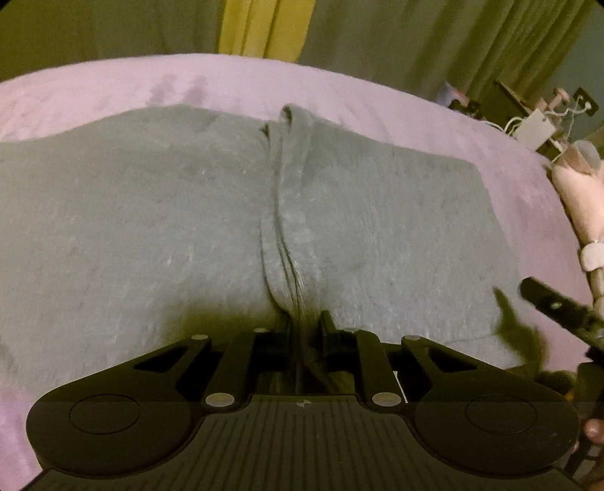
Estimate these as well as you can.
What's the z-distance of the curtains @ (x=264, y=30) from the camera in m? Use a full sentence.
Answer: The distance from the camera to the curtains @ (x=264, y=30) is 0.819 m.
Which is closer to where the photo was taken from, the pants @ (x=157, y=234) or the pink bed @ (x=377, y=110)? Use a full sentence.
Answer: Between the pants @ (x=157, y=234) and the pink bed @ (x=377, y=110), the lens is nearest to the pants.
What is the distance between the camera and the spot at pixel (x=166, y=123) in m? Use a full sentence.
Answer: The camera's distance to the spot at pixel (x=166, y=123) comes out to 0.220 m.
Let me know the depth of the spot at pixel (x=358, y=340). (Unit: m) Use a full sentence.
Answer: The spot at pixel (x=358, y=340) appears at a camera distance of 0.097 m.
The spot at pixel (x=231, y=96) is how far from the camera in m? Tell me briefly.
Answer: The depth at the spot at pixel (x=231, y=96) is 0.283 m.
